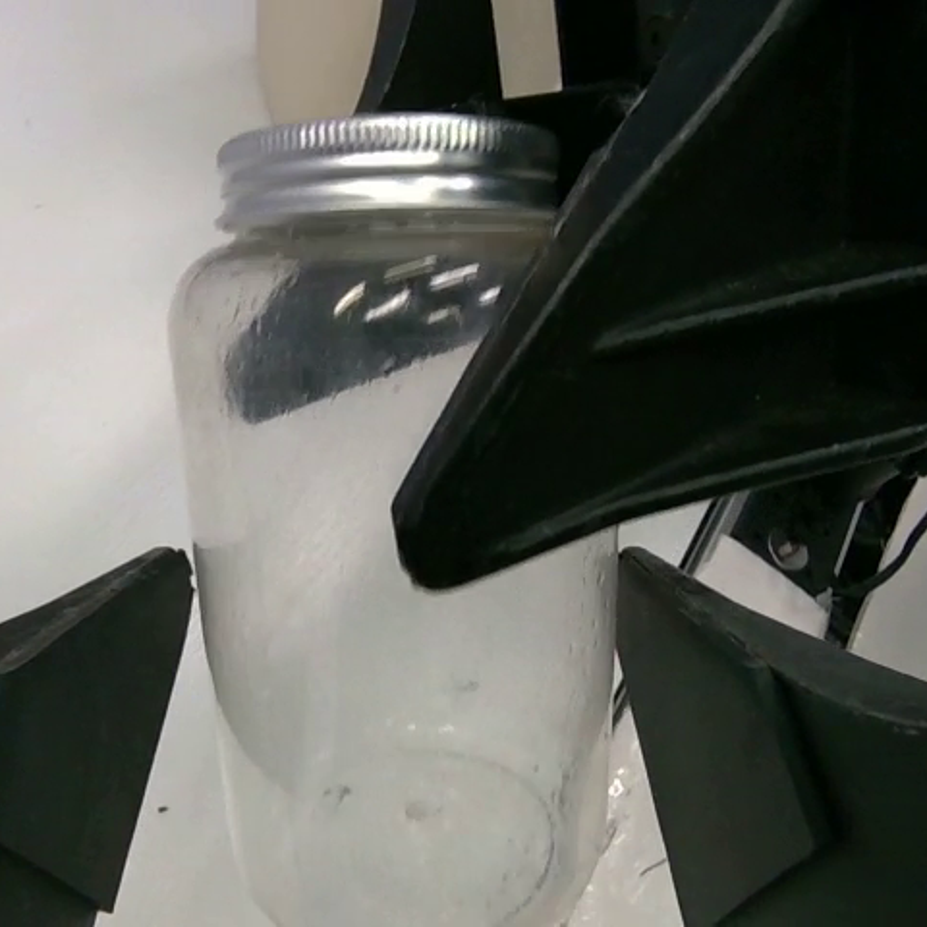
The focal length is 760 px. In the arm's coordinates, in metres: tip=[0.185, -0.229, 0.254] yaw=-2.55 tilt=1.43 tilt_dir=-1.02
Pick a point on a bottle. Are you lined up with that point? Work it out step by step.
Bottle: at (352, 661)
Going straight down, the gripper lands at: (398, 556)
Offset right in the picture: about -0.011 m
Offset up in the picture: about -0.025 m
Picture right, in the arm's axes = (cos(yaw), sin(yaw)) = (cos(-2.55), sin(-2.55)) = (-0.830, -0.558)
Picture up, in the arm's axes = (-sin(yaw), cos(yaw)) = (0.558, -0.830)
Move = offset right * picture right + offset up * picture up = -0.011 * (-0.830, -0.558) + (-0.025) * (0.558, -0.830) = (-0.005, 0.027) m
Target = tip + move = (0.185, -0.229) + (-0.005, 0.027) = (0.180, -0.202) m
Length of the move = sqrt((-0.005)^2 + 0.027^2) = 0.027 m
Lined up (within 0.02 m)? 0.027 >= 0.02, so no
